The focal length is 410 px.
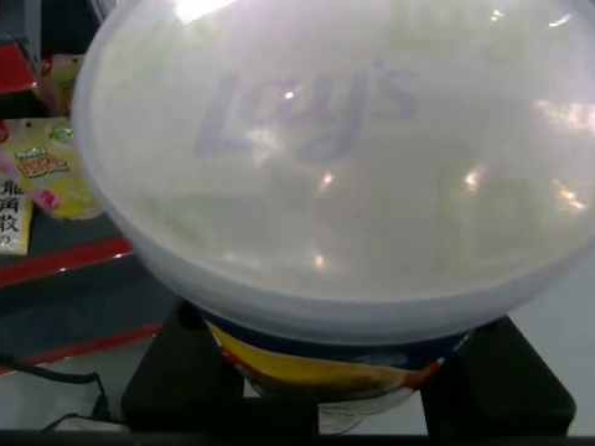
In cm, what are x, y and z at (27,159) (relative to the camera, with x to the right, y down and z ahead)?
(-42.7, -10.1, 63.3)

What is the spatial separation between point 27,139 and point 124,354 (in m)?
0.719

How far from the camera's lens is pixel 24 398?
3.493ft

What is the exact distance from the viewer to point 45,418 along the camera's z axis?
104.7 centimetres

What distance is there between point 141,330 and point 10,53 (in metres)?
0.853

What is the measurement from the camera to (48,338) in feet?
3.399

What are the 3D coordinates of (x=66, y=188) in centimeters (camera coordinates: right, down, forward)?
(-39.5, -5.8, 68.5)

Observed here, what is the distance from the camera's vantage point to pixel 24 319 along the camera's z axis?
1.051m

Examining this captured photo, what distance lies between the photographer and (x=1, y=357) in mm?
1025

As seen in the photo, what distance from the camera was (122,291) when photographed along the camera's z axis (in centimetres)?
108.6

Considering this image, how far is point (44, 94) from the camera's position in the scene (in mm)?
705

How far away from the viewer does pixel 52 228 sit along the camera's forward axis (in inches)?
29.01

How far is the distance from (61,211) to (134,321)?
0.445m

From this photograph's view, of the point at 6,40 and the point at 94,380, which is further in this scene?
the point at 94,380

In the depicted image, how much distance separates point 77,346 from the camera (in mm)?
1069

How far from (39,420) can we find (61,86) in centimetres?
86.5

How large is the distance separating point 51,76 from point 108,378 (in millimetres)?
807

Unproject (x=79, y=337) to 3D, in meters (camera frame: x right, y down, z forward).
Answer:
(-0.568, 0.299, 1.046)

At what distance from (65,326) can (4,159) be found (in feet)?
1.909
